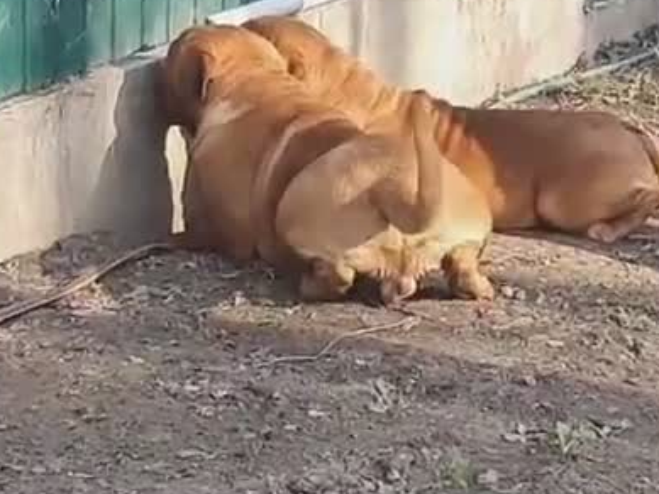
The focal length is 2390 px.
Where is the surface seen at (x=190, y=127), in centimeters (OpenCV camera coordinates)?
(-41, -35, 705)

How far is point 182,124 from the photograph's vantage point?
7.09 metres

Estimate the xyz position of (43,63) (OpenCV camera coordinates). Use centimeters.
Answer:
(-81, -52, 683)

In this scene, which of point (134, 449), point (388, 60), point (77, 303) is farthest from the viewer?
point (388, 60)

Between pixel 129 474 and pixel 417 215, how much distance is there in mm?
1409

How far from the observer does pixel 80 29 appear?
6.96 m

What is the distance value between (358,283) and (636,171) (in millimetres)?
1190

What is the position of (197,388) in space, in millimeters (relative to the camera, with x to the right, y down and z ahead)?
(-320, 343, 5829)

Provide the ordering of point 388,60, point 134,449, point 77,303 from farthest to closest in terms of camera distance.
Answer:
point 388,60 → point 77,303 → point 134,449

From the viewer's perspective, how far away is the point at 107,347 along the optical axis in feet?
20.2

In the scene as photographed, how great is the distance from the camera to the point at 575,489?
5.25 metres

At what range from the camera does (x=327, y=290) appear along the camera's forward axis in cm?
651

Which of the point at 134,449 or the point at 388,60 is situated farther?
the point at 388,60

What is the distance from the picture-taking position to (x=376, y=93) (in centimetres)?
729

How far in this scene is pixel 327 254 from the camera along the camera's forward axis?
646cm

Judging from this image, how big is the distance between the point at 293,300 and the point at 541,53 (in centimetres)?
373

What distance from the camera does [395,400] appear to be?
5786 millimetres

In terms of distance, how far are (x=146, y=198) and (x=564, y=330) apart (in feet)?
4.85

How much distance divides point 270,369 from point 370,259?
605 millimetres

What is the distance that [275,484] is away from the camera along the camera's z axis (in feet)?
17.1

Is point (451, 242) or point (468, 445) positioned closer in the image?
point (468, 445)

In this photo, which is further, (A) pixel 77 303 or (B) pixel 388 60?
(B) pixel 388 60

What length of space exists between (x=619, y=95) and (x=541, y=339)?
3654mm
